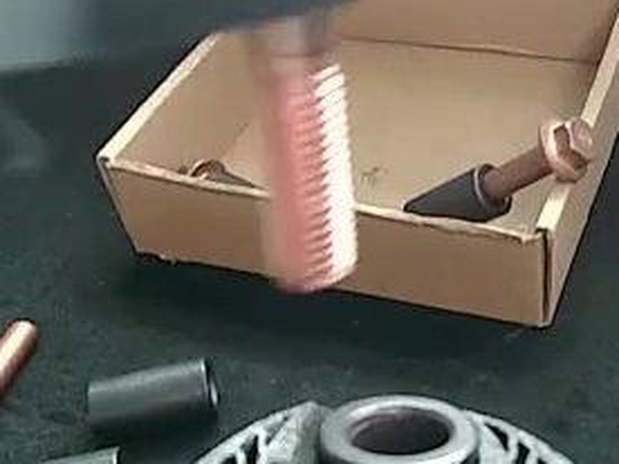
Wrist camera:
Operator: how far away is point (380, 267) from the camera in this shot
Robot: 31.4 cm
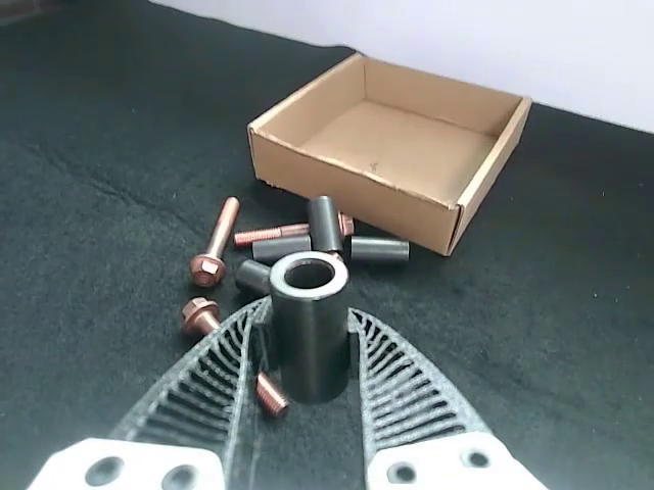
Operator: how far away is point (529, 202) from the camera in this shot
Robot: 32.1 cm
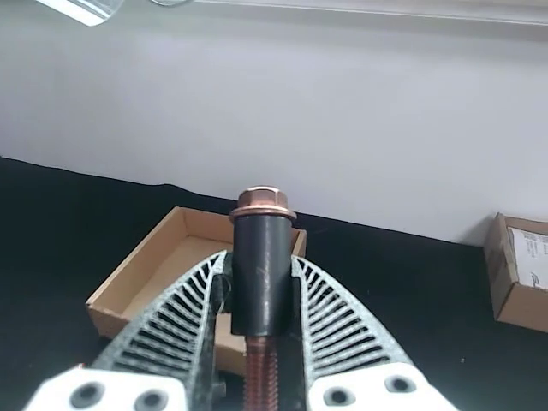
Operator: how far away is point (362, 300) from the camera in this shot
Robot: 37.7 cm
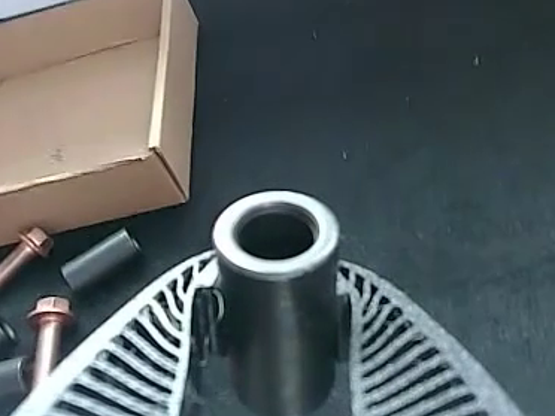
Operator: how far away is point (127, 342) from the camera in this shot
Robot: 10.6 cm
